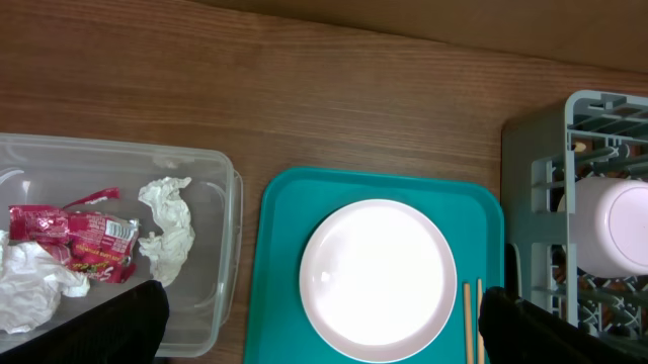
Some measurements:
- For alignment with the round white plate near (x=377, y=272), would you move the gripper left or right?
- right
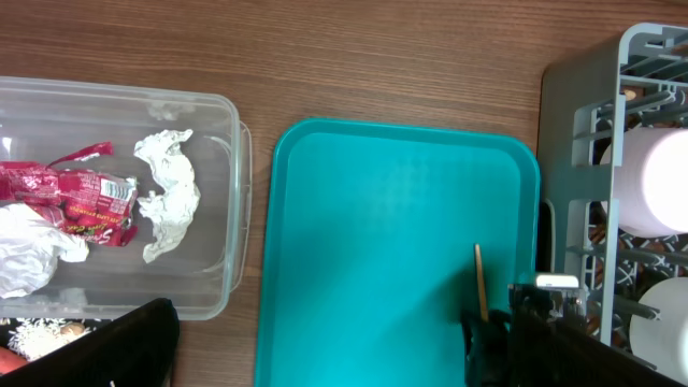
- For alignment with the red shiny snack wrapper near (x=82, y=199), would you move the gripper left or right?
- left
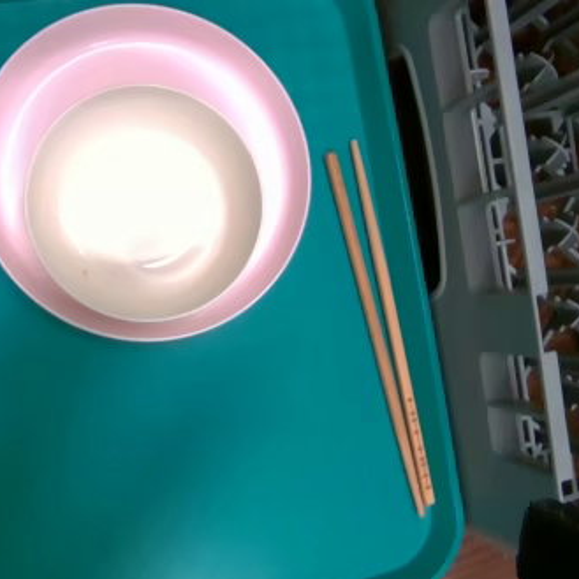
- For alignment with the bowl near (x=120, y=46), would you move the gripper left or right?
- left
